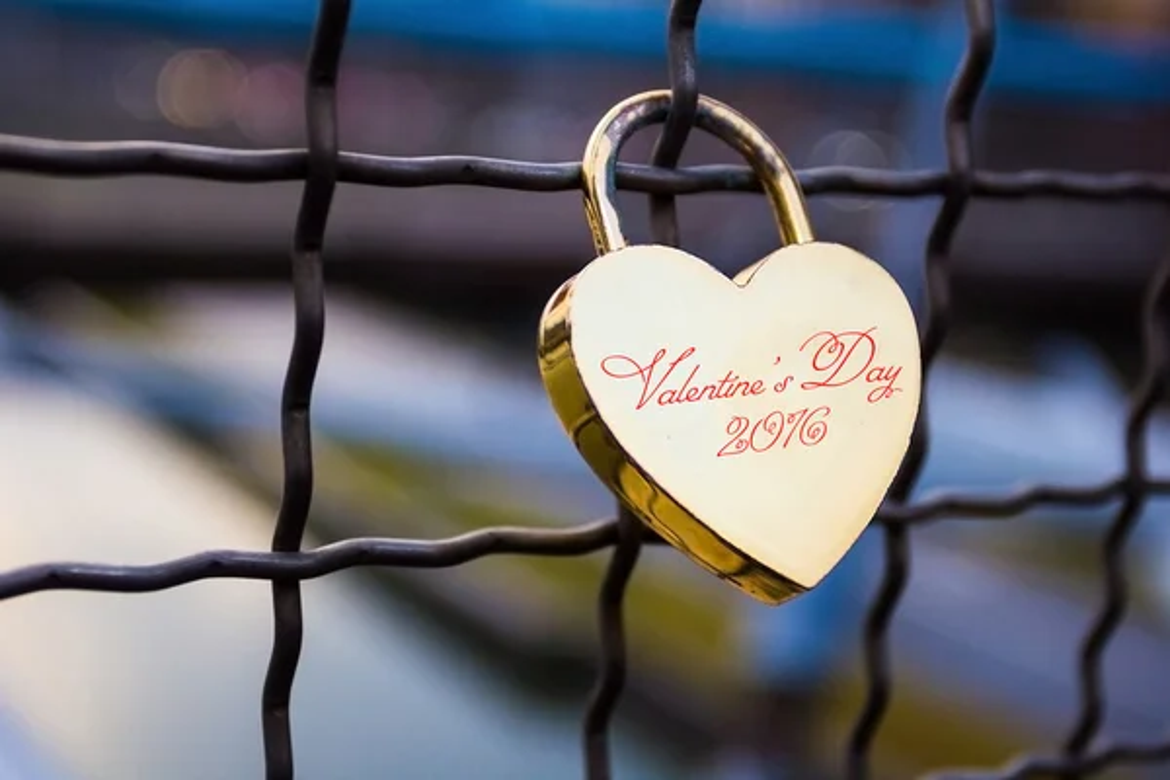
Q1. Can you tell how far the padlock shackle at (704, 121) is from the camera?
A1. The distance from the camera to the padlock shackle at (704, 121) is 28.3 cm.

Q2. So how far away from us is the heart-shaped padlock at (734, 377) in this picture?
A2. The z-distance from the camera to the heart-shaped padlock at (734, 377) is 25.4 cm.

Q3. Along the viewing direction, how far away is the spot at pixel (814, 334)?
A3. From the viewpoint of this photo, the spot at pixel (814, 334) is 25.9 cm away.

